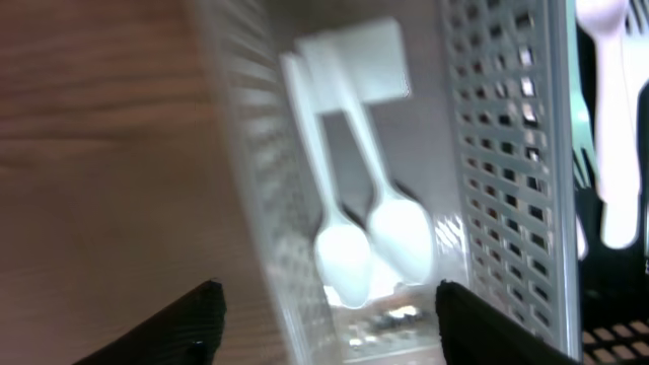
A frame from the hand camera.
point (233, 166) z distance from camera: 0.22 m
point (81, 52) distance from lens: 0.20 m
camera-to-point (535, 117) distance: 0.14 m
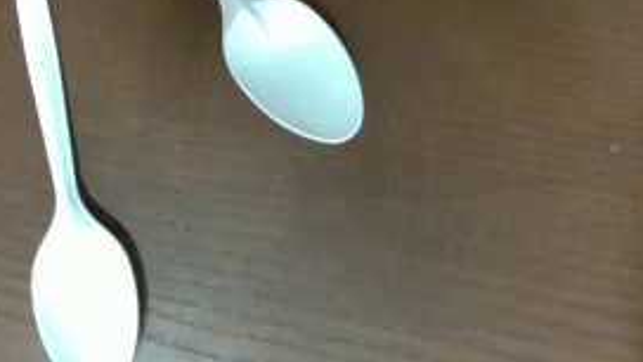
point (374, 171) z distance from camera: 0.28 m
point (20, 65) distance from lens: 0.27 m
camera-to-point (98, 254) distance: 0.27 m
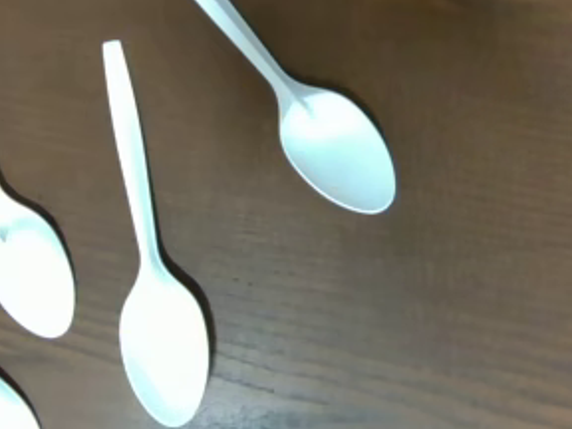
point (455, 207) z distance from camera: 0.28 m
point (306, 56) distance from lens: 0.28 m
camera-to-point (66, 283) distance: 0.28 m
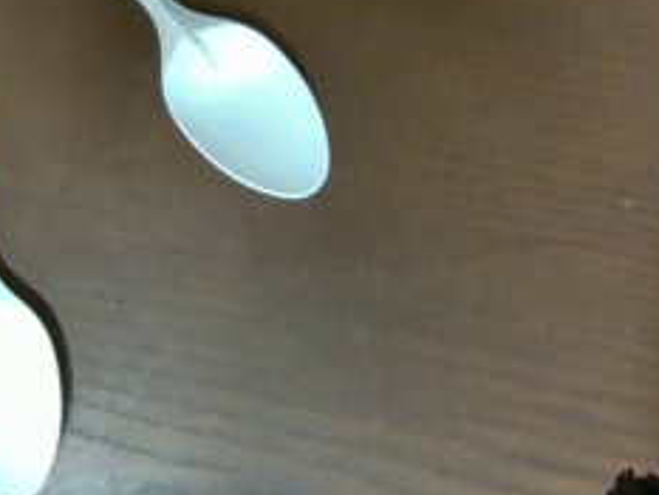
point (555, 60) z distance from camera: 0.29 m
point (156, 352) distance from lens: 0.28 m
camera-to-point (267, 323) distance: 0.28 m
